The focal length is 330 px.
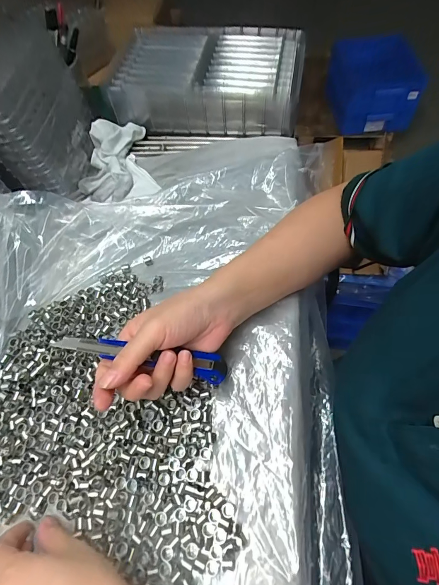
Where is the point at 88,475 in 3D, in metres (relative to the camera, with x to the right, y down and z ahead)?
(-0.116, 0.161, 0.291)

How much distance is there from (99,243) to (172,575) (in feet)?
1.125

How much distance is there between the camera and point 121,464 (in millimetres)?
293

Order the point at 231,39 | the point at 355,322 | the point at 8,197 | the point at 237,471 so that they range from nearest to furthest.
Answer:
the point at 237,471, the point at 8,197, the point at 231,39, the point at 355,322

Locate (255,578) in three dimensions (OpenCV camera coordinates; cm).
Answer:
(2.7, 21.4, 24.8)

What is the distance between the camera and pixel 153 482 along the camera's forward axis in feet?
0.928

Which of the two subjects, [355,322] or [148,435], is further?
[355,322]

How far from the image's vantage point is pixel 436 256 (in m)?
0.232

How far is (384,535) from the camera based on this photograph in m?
0.219

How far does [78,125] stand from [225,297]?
1.171ft

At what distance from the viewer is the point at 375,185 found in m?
0.306

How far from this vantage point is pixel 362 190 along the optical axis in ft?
1.037

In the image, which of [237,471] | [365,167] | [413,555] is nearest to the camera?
[413,555]

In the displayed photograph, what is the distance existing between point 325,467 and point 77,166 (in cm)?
48.0

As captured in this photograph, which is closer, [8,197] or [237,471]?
[237,471]

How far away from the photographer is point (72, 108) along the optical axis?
0.456 metres

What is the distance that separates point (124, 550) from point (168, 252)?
0.297 metres

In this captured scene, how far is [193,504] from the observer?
276mm

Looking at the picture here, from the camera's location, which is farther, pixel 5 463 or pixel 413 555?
pixel 5 463

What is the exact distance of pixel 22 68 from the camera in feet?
1.281

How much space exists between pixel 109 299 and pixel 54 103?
0.867 ft

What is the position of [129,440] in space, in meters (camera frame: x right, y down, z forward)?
(-0.083, 0.136, 0.303)

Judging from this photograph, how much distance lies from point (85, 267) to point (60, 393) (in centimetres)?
15.4
